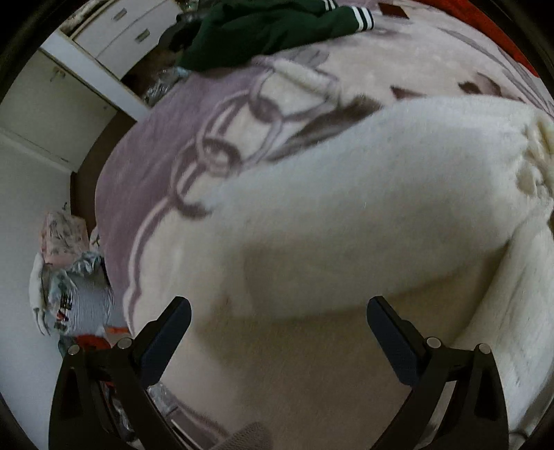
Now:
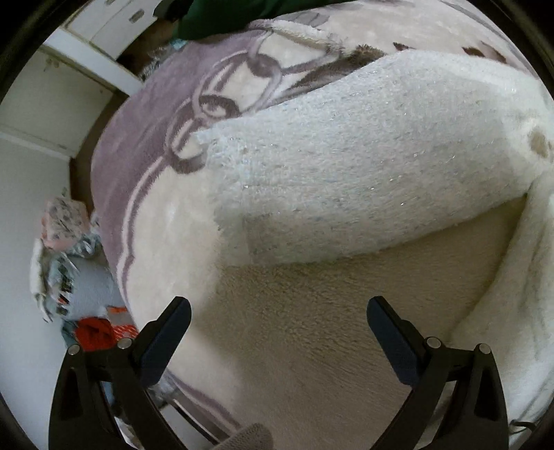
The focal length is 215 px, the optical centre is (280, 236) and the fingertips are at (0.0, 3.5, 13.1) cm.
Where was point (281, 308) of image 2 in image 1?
[277, 349]
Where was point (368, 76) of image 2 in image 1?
[363, 134]
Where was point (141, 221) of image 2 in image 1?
[148, 259]
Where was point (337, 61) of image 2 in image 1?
[335, 111]
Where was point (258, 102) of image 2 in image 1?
[259, 152]
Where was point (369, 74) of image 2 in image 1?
[365, 131]
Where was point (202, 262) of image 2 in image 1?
[207, 305]
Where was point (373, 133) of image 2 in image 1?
[364, 197]
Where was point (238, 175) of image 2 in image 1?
[240, 230]
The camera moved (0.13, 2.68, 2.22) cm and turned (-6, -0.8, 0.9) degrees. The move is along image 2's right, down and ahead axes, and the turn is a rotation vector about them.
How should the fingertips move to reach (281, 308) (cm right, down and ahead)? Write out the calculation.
In image 1: (277, 349)
Lens distortion: too large to triangulate
Depth ~ 16.4 cm
Right of the camera ~ 0.0 cm
Down from the camera ~ 5.8 cm
Offset = (right, down, depth) - fingertips = (0.0, 5.8, 16.4) - (0.0, 3.5, 13.1) = (0.0, 2.3, 3.3) cm
Between the fingers? no
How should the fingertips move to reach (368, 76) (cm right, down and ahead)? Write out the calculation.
In image 1: (363, 134)
Lens distortion: too large to triangulate
Depth ~ 13.8 cm
Right of the camera ~ 7.7 cm
Down from the camera ~ -14.1 cm
Offset = (right, down, depth) - fingertips = (7.7, -14.1, 13.8) - (0.0, 3.5, 13.1) = (7.7, -17.6, 0.7) cm
Between the fingers? no
